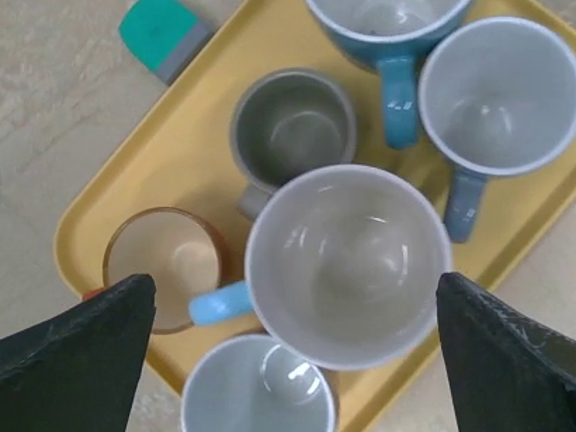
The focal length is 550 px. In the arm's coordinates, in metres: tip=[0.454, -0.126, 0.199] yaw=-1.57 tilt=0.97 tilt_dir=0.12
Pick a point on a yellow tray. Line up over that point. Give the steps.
Yellow tray: at (174, 162)
Going straight down, the gripper lands at: (353, 277)
Error right in the picture ≈ -0.114 m
Error up in the picture ≈ 0.069 m
Picture right, in the arm's axes = (cos(yaw), sin(yaw)) = (cos(-1.57), sin(-1.57)) = (0.001, -1.000)
Picture up, in the arm's axes = (-sin(yaw), cos(yaw)) = (1.000, 0.001)
Move = error right × picture right + error up × picture up = -0.114 × (0.001, -1.000) + 0.069 × (1.000, 0.001) = (0.069, 0.114) m
New position = tip + move = (0.454, -0.126) + (0.069, 0.114) = (0.523, -0.012) m
Distance to move = √(0.069² + 0.114²) = 0.133 m
Lined up before moving (within 0.02 m)? 0.133 ≥ 0.02, so no
